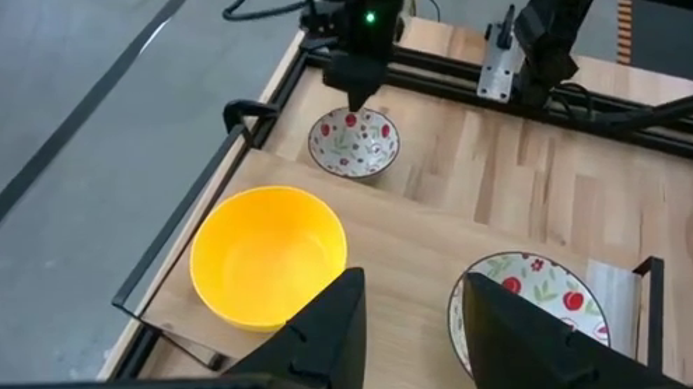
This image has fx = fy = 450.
### between the yellow bowl near (268, 255) and the spot at pixel (548, 60) which is further from camera
spot at pixel (548, 60)

### Distance from camera: which is greater, the spot at pixel (266, 238) or the spot at pixel (573, 163)?
spot at pixel (573, 163)

### Which of the spot at pixel (102, 114) and the spot at pixel (286, 83) is at the front, depth-wise?
spot at pixel (286, 83)

### Guess how far the spot at pixel (186, 384) is from the lens. [inches] Number only.
1.5

### So how far away from us is the spot at pixel (354, 209) in this picture? [inches] Number only.
18.4

